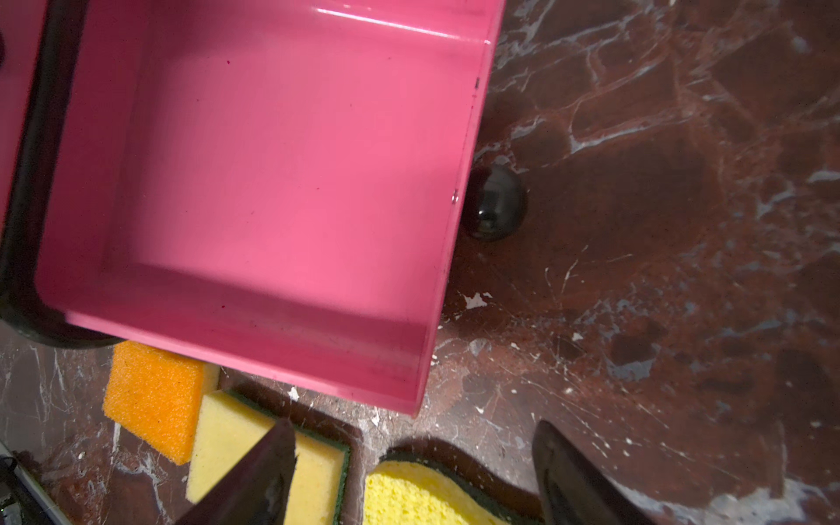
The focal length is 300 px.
To center on the round black knob seen at (493, 203), the arm must translate right.
To center on the orange sponge seen at (154, 400), the arm must translate left.
To center on the pink drawer seen at (254, 181), the arm must translate left.
Seen from the gripper's frame, the fingertips reach the wavy yellow sponge seen at (423, 499) by moving 0.6 cm to the right, 7.4 cm down and 1.9 cm forward.
